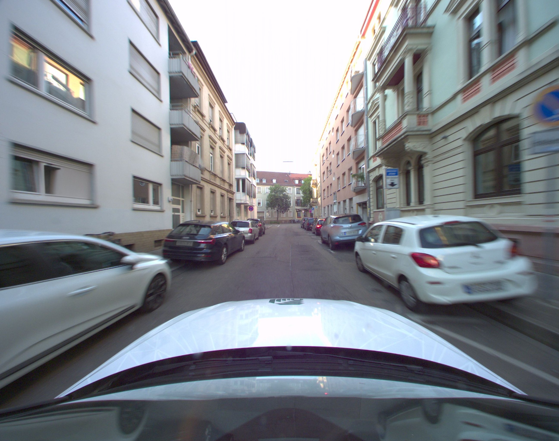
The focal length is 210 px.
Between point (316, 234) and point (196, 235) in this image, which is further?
point (316, 234)

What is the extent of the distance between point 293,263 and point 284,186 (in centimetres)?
5514

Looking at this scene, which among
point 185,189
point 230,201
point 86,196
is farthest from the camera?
point 230,201

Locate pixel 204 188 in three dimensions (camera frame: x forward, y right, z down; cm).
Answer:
(1538, -578, -225)

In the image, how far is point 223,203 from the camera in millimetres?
20161

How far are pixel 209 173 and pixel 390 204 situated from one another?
1299 cm

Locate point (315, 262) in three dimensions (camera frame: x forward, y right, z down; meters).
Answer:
(7.01, 1.07, 1.44)

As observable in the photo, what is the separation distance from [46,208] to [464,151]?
12250mm

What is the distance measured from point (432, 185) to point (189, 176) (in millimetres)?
11660

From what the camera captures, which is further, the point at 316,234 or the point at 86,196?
the point at 316,234

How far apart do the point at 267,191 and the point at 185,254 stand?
60304mm

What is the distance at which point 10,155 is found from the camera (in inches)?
183

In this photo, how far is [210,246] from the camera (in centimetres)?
650

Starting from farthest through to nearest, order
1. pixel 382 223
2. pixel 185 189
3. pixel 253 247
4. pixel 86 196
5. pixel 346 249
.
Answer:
pixel 185 189
pixel 253 247
pixel 346 249
pixel 86 196
pixel 382 223

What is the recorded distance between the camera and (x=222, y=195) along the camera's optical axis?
19.8m

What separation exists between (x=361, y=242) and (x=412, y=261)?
2.29 m

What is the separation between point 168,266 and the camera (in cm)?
400

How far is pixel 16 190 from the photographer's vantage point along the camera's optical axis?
4773 mm

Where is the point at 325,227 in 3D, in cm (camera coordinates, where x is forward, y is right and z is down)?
(1086, 221, 45)

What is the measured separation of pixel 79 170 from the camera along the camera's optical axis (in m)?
6.37

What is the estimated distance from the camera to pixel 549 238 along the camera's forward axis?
4.61 m

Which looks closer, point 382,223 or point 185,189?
point 382,223

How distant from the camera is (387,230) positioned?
440 centimetres
